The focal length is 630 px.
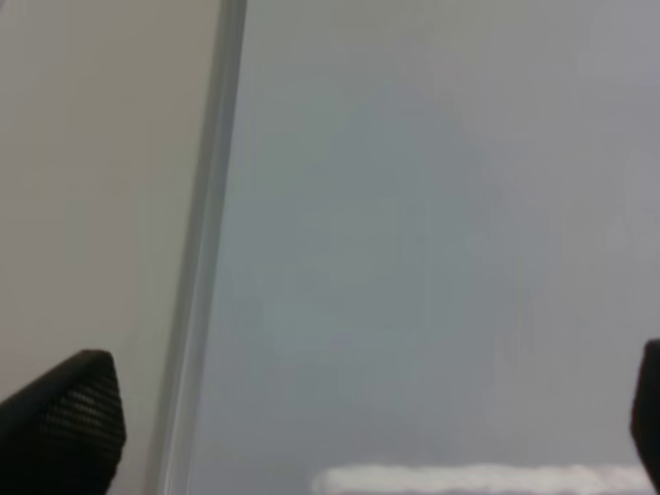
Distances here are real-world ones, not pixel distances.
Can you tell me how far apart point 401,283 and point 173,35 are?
286 millimetres

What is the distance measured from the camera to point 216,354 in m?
0.402

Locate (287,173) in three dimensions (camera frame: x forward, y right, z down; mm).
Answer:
(454, -30, -51)

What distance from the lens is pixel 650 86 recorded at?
18.36 inches

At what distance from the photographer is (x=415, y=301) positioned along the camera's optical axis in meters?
0.409

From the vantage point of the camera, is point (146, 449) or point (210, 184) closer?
point (146, 449)

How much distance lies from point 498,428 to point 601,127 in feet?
0.752

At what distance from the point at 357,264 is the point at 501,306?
0.097 m

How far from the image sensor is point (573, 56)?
1.581ft

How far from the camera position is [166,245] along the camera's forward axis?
17.32 inches

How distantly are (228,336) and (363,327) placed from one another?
8.8cm

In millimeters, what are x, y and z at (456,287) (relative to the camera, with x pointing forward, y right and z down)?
(411, 83, 28)

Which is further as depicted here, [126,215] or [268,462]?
[126,215]

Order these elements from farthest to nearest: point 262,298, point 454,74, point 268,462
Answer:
point 454,74 → point 262,298 → point 268,462

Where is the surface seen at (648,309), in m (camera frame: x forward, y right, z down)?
(0.400, 0.201, 0.042)

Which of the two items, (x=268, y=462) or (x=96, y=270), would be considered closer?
(x=268, y=462)

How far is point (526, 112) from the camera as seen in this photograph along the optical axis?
46.3 cm

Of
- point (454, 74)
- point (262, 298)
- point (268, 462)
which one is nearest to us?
point (268, 462)

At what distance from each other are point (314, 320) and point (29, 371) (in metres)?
0.187

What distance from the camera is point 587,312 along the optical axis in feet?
1.314

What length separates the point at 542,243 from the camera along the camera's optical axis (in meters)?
0.420

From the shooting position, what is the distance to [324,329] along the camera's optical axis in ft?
1.326

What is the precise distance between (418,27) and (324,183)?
0.158 meters
